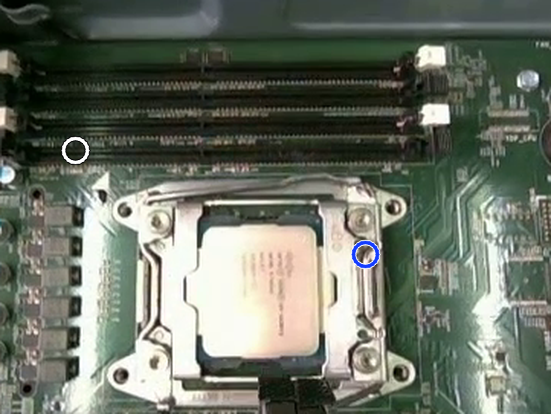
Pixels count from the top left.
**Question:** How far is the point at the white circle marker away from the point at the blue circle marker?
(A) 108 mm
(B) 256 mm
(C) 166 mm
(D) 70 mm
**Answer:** (A)

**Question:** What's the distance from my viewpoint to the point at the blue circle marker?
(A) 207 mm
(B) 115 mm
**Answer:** (A)

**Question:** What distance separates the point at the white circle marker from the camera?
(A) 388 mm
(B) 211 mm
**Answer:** (B)

